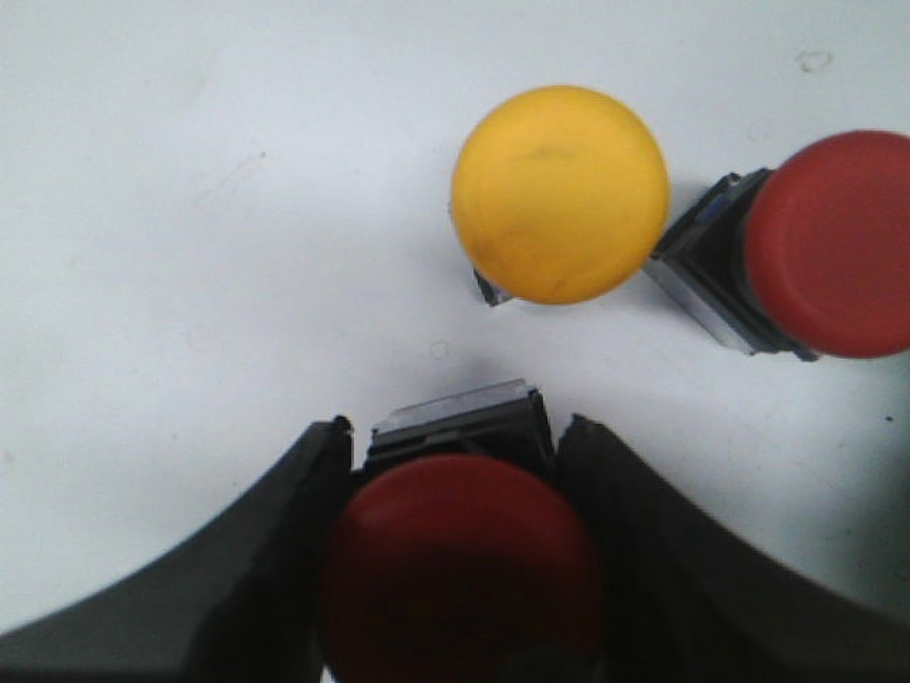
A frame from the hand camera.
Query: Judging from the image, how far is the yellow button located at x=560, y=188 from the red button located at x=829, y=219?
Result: 0.044m
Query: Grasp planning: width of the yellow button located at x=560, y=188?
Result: 0.038m
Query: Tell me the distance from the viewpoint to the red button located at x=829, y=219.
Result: 0.116m
